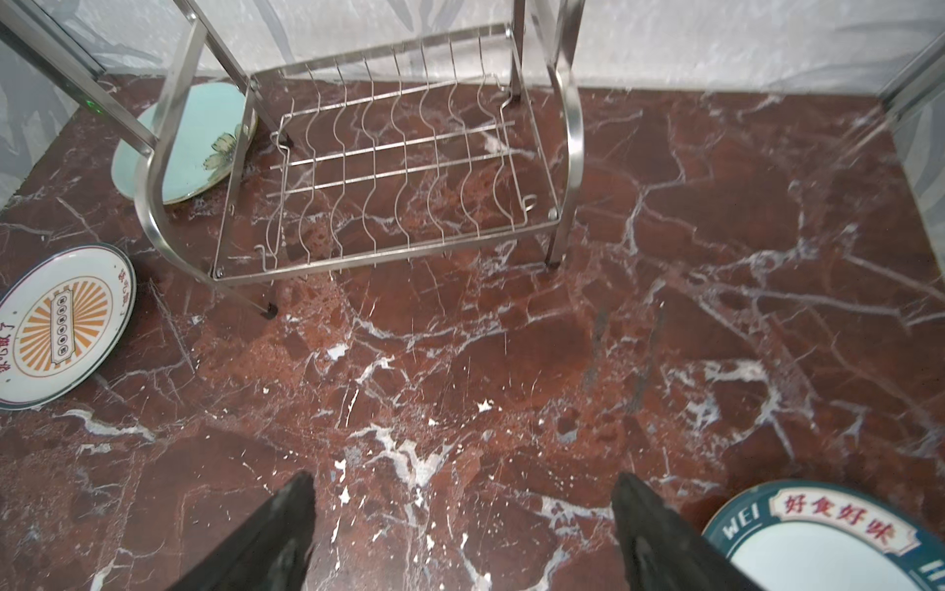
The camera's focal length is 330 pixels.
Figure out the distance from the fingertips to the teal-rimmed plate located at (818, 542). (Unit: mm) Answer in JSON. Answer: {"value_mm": 323}
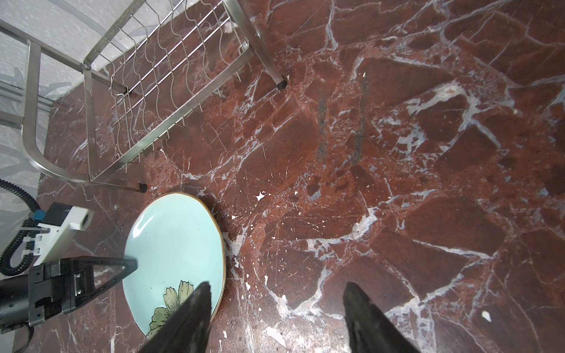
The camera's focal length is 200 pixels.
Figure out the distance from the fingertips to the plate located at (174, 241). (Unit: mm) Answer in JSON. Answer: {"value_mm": 282}
